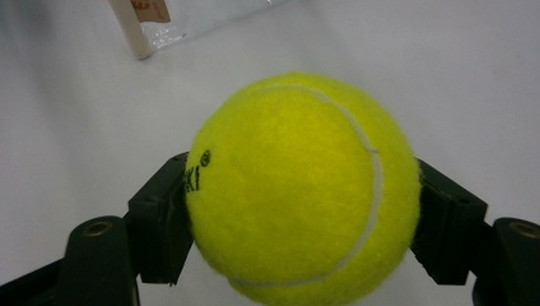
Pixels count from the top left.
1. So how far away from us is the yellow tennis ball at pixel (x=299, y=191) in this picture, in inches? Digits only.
2.3
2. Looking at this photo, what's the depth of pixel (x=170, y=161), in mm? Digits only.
90
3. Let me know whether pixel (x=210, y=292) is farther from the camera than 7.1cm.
yes
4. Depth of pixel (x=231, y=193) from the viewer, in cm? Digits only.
6.4
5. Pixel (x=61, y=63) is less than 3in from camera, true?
no
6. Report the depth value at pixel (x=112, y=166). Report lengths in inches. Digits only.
6.5
